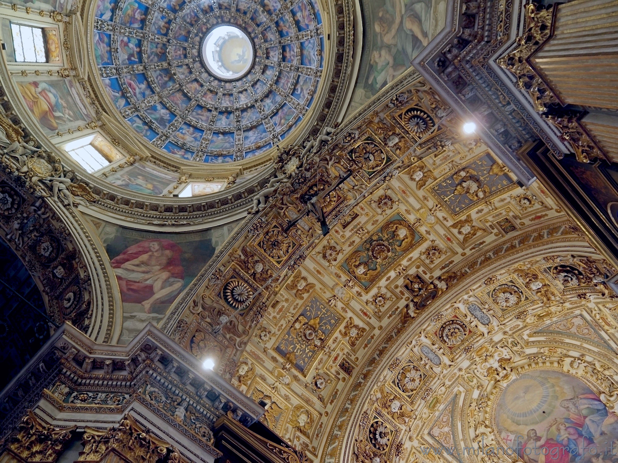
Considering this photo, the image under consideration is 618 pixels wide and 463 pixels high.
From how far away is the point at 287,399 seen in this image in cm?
1221

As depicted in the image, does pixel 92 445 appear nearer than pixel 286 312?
Yes

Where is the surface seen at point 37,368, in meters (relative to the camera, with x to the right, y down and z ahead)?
(-4.79, 2.43, 8.26)

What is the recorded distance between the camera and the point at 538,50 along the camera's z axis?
5910 mm

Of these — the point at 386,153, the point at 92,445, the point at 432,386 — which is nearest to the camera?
the point at 92,445

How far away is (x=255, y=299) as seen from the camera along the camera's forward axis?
1128 cm

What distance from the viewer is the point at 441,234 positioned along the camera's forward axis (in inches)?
504

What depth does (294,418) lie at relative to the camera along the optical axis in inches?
480

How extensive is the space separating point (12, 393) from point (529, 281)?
1215cm

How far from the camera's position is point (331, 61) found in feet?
41.2

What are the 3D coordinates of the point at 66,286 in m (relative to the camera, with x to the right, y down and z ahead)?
(-5.75, 1.31, 11.07)

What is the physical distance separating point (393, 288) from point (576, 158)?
738 cm

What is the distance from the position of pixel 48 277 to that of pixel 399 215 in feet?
29.2

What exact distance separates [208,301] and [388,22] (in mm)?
7757

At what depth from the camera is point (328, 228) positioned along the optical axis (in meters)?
11.5

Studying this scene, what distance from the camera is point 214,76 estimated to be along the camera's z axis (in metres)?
19.4

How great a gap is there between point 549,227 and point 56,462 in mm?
11461

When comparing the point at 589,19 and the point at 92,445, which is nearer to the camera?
the point at 589,19

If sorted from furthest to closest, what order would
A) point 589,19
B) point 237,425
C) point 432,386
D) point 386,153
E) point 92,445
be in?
point 432,386
point 386,153
point 237,425
point 92,445
point 589,19

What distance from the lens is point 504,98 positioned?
7.76m

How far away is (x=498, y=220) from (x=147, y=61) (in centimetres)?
1409

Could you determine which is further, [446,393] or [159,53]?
[159,53]

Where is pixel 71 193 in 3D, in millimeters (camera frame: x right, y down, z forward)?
(-6051, -960, 11922)
